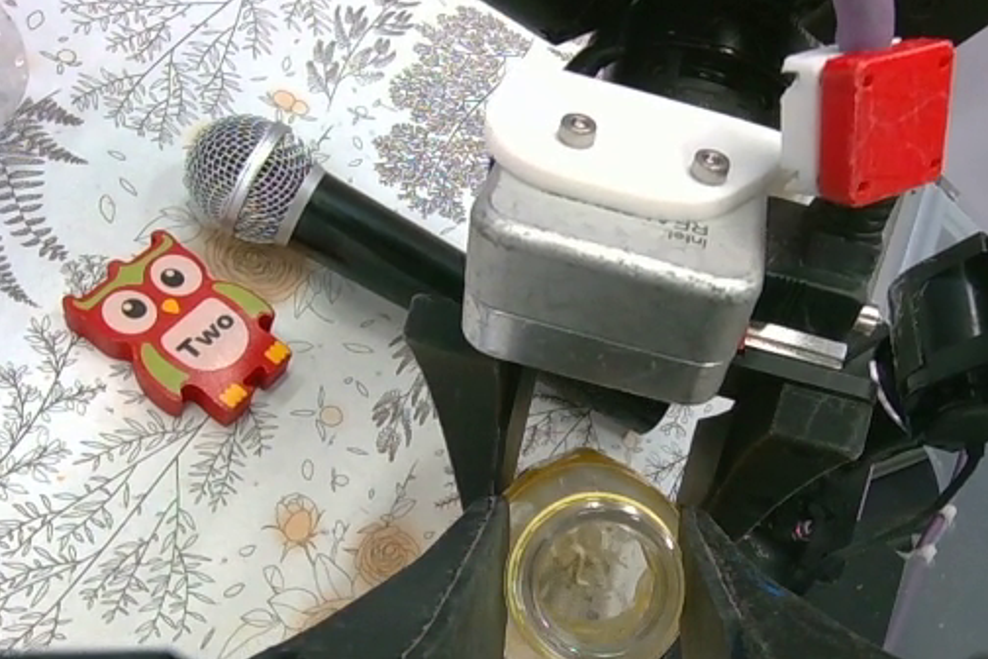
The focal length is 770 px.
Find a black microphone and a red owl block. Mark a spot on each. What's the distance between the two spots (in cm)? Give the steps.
Black microphone: at (255, 183), depth ≈ 29.4 cm
Red owl block: at (195, 336), depth ≈ 29.1 cm
Gap in the image plane ≈ 6.3 cm
Depth gap = 29.4 - 29.1 = 0.3 cm
Distance = √(gap in the image plane² + depth gap²) = √(6.3² + 0.3²) = 6.3 cm
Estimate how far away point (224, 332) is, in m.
0.30
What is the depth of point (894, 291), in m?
0.39
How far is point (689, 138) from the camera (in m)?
0.11
